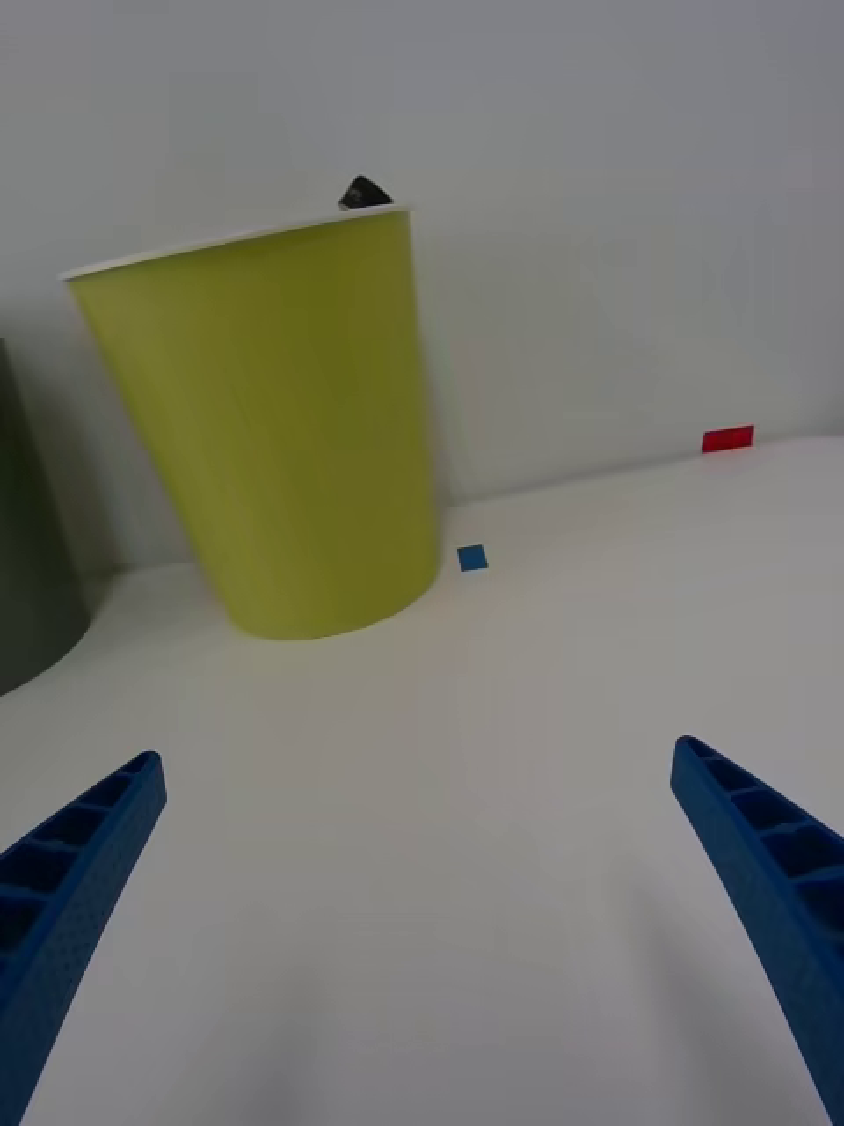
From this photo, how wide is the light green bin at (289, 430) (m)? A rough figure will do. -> 0.17 m
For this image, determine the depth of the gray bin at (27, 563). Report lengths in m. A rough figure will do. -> 0.44 m
